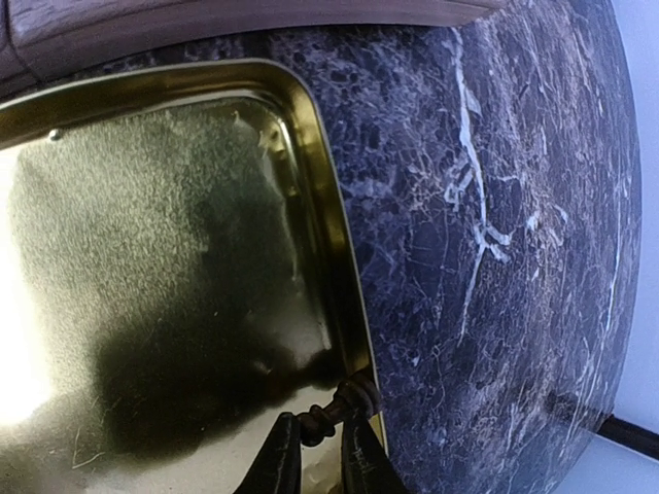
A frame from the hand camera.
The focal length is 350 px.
1. Does the gap between the lens and the spot at <511, 292> exceed 39cm? Yes or no?
No
2. Give me the direct distance from the spot at <169, 277> to the spot at <236, 147>.
3.8cm
3. Which sits closer to the camera, the spot at <605, 353> or the spot at <236, 147>, in this frame?
The spot at <236, 147>
4. I'd like the distance from the camera to the spot at <92, 305>.
7.4cm
